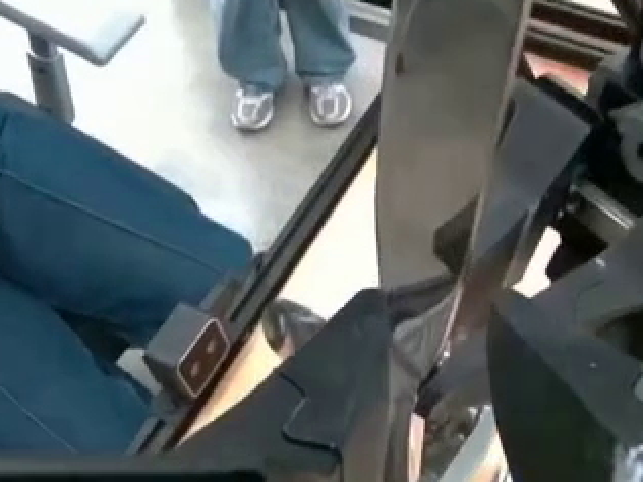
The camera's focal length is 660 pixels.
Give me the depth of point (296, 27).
Roughly 167.7 centimetres.
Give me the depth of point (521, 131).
Roughly 16.5 centimetres.
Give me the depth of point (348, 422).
Roughly 6.6 centimetres.
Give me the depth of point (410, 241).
Roughly 11.7 centimetres.
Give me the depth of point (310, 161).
Roughly 170.5 centimetres.
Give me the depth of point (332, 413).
Roughly 6.7 centimetres.
